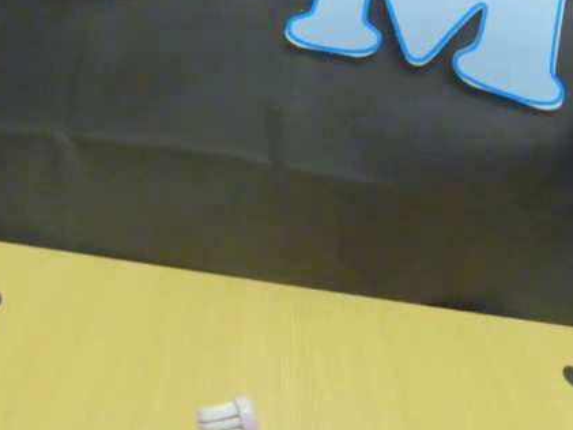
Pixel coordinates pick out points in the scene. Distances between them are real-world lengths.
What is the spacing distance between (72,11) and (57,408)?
23.14 inches

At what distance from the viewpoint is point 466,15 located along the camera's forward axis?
47.1 cm

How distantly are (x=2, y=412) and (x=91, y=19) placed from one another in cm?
57.4

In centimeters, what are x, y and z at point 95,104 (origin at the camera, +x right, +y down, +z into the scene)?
(-26.3, -18.9, 55.4)

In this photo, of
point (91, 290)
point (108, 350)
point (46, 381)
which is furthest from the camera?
point (91, 290)

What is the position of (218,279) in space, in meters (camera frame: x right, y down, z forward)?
(-0.096, 0.103, 0.599)

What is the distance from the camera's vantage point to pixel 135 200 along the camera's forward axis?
1.985 feet

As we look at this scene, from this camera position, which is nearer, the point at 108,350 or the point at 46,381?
the point at 46,381

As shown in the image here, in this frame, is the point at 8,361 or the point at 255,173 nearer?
the point at 8,361

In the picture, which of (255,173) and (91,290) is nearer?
(91,290)

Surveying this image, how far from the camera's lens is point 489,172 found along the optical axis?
0.554 m

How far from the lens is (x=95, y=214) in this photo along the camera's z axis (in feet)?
2.019

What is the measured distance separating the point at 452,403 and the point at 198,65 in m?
0.580

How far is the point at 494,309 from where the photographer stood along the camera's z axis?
0.642m

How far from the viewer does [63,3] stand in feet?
1.637

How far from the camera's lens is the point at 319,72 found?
53.5 cm

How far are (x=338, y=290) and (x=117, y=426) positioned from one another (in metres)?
0.402

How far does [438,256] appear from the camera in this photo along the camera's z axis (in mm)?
616

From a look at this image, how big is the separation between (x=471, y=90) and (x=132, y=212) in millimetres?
516

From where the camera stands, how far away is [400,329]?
1.851ft

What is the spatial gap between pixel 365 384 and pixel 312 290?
0.197m

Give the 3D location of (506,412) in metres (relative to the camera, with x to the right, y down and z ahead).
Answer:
(0.286, 0.265, 0.436)

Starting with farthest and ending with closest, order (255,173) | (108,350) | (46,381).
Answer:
(255,173) → (108,350) → (46,381)
